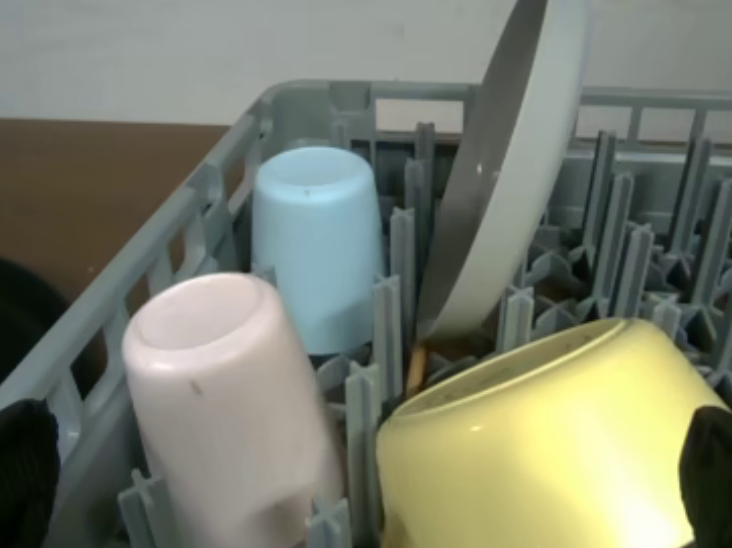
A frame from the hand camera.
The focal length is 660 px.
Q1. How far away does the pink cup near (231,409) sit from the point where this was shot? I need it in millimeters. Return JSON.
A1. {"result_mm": 213}

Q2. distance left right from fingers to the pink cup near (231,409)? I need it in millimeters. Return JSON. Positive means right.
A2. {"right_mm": -44}

